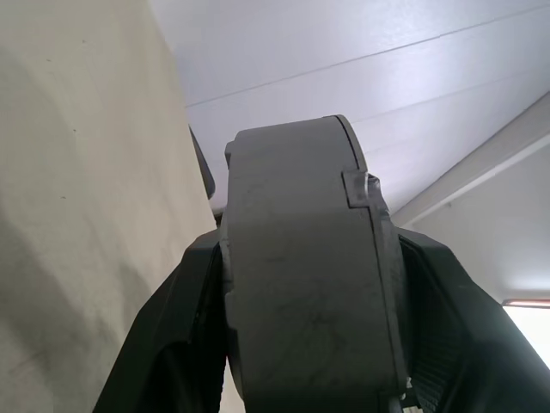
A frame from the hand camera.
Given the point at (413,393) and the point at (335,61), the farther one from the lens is the point at (335,61).
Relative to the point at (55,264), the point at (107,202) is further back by 0.080 m.
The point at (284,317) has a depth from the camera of 0.065 m.
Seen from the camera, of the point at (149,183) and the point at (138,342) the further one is the point at (149,183).
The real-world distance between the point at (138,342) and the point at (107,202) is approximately 0.175 m.
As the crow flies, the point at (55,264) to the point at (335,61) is 0.830 m.
